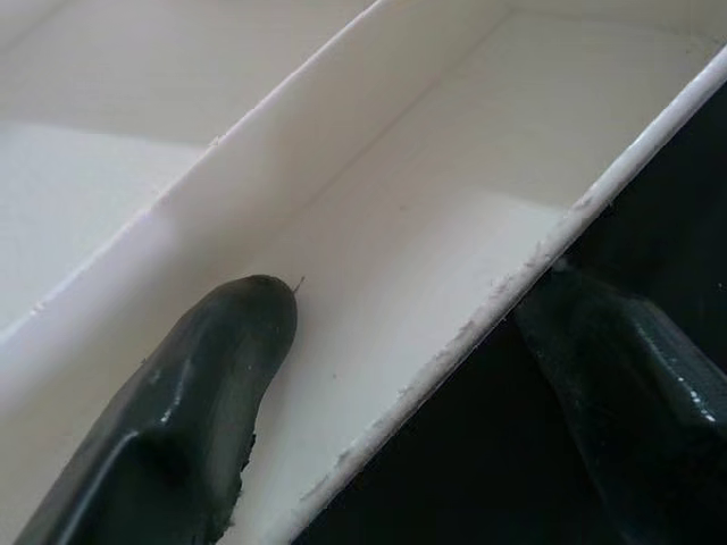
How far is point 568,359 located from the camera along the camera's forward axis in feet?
0.258

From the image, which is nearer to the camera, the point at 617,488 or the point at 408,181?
the point at 617,488

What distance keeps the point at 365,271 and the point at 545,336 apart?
1.73 inches

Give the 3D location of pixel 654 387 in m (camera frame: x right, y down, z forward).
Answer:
(0.039, 0.015, 0.061)

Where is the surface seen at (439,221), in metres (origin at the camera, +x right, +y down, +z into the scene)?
(0.018, -0.013, 0.112)

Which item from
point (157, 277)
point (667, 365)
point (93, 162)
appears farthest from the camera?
point (93, 162)

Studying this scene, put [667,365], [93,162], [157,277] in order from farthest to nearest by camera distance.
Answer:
[93,162]
[157,277]
[667,365]

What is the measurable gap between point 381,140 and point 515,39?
50 mm

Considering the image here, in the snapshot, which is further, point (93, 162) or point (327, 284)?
point (93, 162)

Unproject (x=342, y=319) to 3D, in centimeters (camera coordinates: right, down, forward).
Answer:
(-0.5, 1.0, 10.5)

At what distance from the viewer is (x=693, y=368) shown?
0.201 feet

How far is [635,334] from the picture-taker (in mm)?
65

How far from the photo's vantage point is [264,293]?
87mm

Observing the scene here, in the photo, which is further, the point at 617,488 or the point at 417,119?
the point at 417,119

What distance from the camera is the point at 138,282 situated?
0.306 feet

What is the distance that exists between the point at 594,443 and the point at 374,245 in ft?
0.206

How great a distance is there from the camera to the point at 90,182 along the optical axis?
14.8cm

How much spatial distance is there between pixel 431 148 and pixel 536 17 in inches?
1.73

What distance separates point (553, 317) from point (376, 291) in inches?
1.58

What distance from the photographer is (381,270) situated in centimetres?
10.9

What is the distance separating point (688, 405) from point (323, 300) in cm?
7.2

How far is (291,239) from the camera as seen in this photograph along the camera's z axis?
0.118 metres

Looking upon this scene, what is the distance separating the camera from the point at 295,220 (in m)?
0.121
